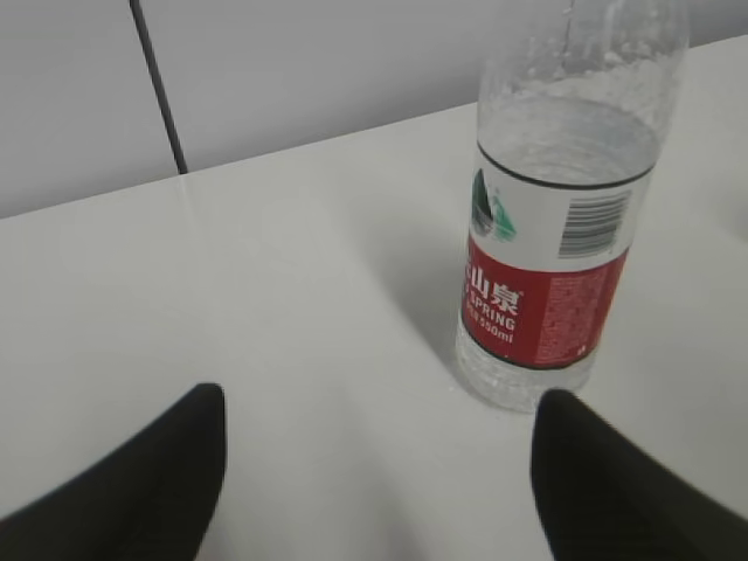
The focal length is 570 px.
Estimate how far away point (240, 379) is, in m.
0.278
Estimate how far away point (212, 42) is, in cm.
41.1
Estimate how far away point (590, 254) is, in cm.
19.6
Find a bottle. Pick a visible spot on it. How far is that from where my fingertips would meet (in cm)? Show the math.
Where the fingertips would meet: pixel (386, 430), depth ≈ 12.0 cm
Bottle: pixel (582, 73), depth ≈ 17.2 cm
Ahead = object depth - fingertip depth = 17.2 - 12.0 = 5.2 cm
Right of the fingertips ≈ 5.9 cm
Down from the fingertips ≈ -9.1 cm
Distance = √(ahead² + right² + down²) = √(5.2² + 5.9² + (-9.1)²) = 12.0 cm
